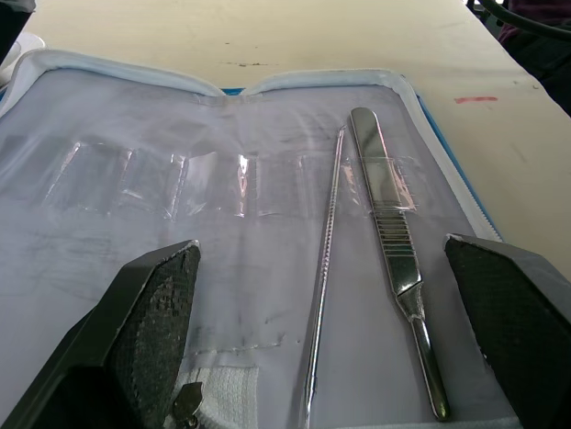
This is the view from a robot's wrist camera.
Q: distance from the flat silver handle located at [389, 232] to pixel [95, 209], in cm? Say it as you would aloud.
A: nine centimetres
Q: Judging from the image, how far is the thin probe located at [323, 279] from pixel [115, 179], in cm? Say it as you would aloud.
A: eight centimetres
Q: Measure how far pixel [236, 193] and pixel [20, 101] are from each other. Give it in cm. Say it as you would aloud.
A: eleven centimetres
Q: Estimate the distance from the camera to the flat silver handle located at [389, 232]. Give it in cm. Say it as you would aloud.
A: eleven centimetres
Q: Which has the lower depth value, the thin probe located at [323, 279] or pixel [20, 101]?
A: the thin probe located at [323, 279]
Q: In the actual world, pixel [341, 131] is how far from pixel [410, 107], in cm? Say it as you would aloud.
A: four centimetres
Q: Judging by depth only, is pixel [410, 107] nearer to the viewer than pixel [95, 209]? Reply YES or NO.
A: NO
